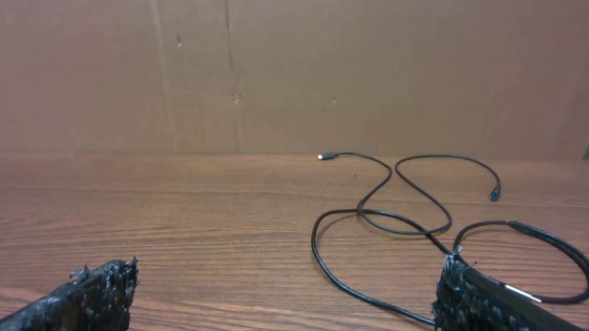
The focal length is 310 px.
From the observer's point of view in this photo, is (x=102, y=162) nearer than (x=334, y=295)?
No

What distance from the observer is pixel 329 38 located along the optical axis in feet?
1.792

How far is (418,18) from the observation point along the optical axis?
519 millimetres

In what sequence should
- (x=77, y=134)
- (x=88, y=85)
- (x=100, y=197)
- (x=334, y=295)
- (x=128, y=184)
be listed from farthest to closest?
(x=77, y=134) → (x=88, y=85) → (x=128, y=184) → (x=100, y=197) → (x=334, y=295)

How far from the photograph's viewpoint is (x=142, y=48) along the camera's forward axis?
0.584 meters

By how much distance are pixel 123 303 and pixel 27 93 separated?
789mm

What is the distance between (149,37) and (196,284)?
1.553 feet

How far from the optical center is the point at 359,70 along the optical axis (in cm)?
56.4

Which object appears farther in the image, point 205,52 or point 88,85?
point 88,85

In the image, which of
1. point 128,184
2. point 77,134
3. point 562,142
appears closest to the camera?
point 128,184

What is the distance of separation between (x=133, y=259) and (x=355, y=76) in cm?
45.9

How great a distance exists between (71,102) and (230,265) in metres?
0.554

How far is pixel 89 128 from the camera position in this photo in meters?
0.666

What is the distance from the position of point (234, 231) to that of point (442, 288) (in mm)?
348

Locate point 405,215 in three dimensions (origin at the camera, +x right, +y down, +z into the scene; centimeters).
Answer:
(15.6, 7.0, 44.0)

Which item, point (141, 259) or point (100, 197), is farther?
point (100, 197)

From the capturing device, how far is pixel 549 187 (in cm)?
50.0

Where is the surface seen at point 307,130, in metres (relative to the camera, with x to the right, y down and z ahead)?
(0.026, -0.071, 0.620)

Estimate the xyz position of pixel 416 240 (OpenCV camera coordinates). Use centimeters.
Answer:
(15.2, 9.4, 38.8)

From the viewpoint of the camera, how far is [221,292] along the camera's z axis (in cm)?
32.3

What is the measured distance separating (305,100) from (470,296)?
0.540m

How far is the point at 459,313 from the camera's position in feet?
0.281

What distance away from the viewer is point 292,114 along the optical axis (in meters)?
0.611
